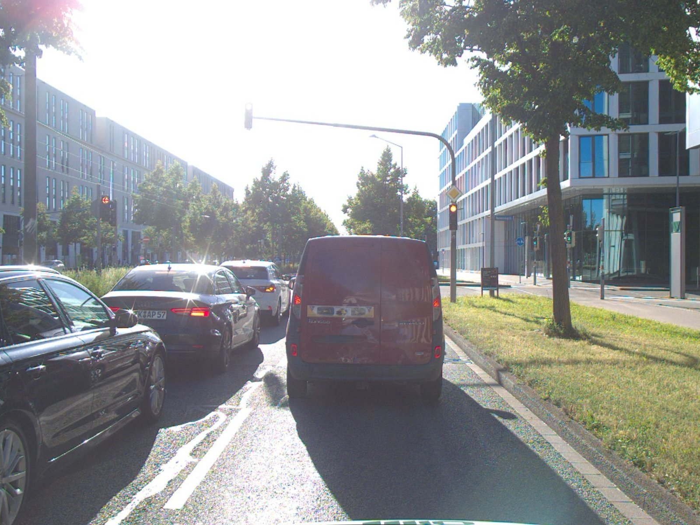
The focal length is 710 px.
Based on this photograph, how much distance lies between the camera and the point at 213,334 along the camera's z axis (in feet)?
29.6

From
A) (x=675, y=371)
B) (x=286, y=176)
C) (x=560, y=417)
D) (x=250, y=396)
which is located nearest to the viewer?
(x=560, y=417)

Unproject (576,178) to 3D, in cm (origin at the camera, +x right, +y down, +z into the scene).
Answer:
(1589, -563, 4882)

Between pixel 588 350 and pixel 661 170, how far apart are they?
41.1 meters

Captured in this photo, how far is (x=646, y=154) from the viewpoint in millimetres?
48015

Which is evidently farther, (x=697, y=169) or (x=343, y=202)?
(x=343, y=202)

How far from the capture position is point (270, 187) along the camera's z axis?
67.9 meters

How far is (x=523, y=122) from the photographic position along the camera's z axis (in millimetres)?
13771

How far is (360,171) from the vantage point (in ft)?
227

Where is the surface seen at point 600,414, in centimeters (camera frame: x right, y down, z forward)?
(229, 133, 637)

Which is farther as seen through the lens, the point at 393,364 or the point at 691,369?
the point at 691,369

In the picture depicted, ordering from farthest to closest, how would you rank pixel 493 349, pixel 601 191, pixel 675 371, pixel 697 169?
pixel 601 191
pixel 697 169
pixel 493 349
pixel 675 371

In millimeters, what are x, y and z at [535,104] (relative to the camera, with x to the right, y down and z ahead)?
(3513, -2855, 13242)

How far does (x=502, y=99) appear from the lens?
15028 millimetres

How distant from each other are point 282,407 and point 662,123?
1844 inches

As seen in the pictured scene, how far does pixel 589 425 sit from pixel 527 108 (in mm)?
9200

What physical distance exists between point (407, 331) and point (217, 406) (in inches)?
84.1

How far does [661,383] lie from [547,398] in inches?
72.5

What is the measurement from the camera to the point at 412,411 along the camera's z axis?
737 centimetres

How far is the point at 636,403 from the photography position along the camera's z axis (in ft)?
22.3

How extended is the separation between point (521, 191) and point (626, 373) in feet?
189

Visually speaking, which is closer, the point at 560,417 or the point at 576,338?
the point at 560,417

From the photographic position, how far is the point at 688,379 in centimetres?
825
